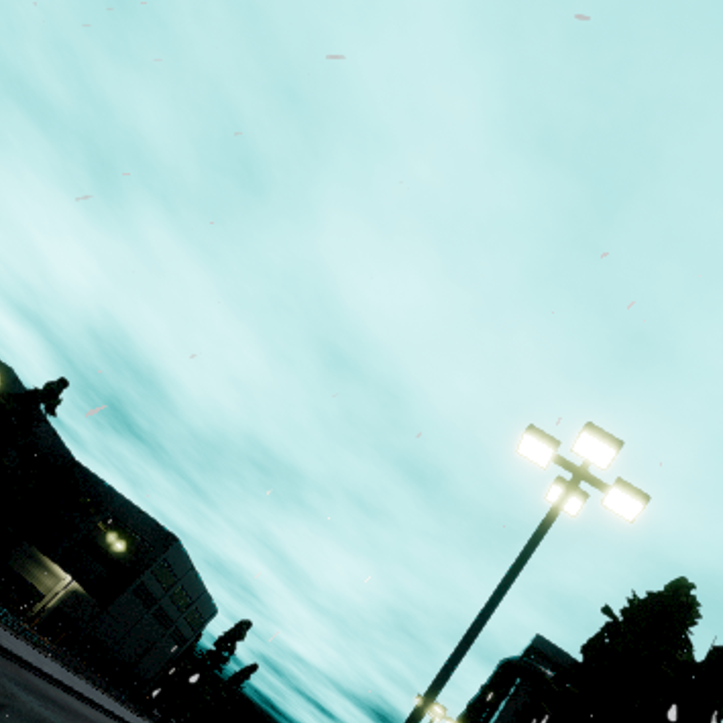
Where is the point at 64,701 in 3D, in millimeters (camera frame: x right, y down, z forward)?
(-14473, 17058, 30978)

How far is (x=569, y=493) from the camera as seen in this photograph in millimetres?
10782

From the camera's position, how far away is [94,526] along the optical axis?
7093 cm

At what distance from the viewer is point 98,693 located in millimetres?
47620

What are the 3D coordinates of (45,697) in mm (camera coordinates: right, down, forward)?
(-13671, 15005, 27661)

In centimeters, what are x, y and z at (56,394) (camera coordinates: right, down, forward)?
(-2204, 324, 5046)

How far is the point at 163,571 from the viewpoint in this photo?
71.4m

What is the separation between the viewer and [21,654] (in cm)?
3270

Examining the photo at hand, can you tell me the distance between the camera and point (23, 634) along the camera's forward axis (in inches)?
1660

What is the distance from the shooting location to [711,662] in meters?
16.2

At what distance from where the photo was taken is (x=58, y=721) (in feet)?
79.0

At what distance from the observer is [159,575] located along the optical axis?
71.1 m
